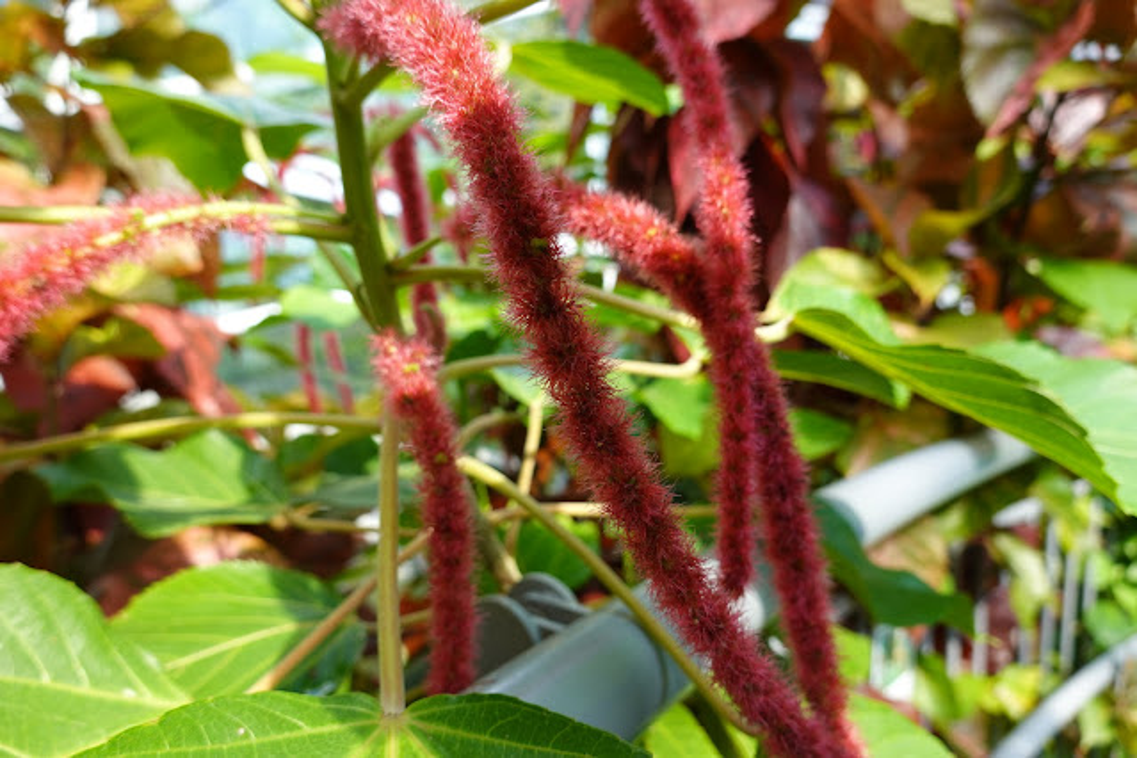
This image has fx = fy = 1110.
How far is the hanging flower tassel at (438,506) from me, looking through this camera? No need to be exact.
It's roughly 38 centimeters from the lens.

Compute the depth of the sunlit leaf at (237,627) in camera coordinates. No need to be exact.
Its depth is about 52 centimeters.

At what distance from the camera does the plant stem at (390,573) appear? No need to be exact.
It's about 40 centimeters away.

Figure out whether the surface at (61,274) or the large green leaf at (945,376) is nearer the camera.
The surface at (61,274) is the nearer one.

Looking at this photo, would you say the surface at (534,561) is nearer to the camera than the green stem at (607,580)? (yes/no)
No.

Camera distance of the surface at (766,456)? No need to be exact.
It's about 40 centimeters away.

